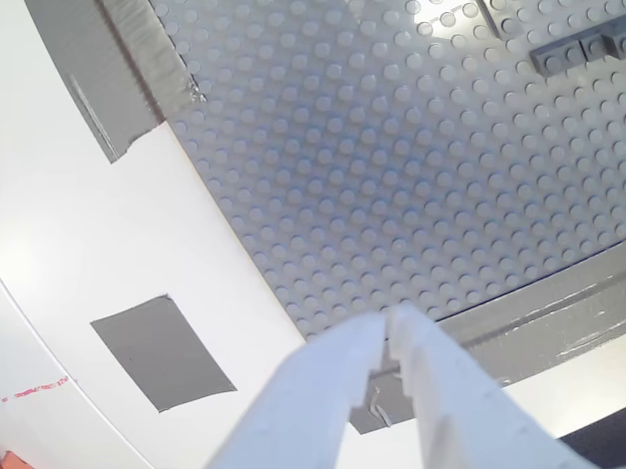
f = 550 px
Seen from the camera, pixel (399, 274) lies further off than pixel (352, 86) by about 3.0 cm.
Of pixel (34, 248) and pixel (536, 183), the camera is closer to pixel (536, 183).
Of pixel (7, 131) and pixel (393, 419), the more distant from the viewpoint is pixel (393, 419).
